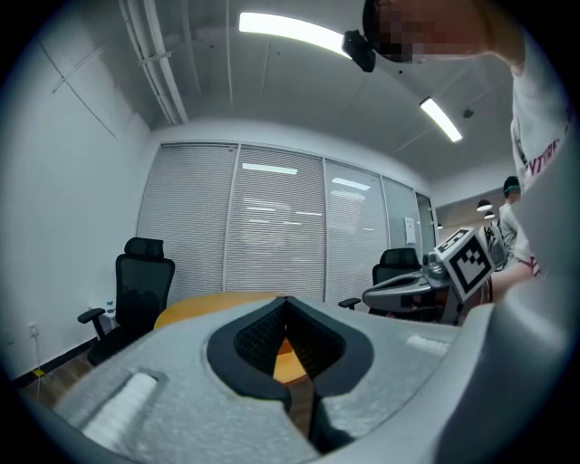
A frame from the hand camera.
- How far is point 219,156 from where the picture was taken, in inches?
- Estimated at 55.9 inches.
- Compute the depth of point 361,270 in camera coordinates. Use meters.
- Close to 1.647 meters.
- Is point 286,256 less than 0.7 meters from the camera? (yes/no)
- no
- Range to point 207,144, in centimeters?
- 139.4 centimeters from the camera.
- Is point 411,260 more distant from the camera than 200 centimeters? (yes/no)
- no
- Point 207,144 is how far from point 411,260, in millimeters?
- Around 2481 millimeters.
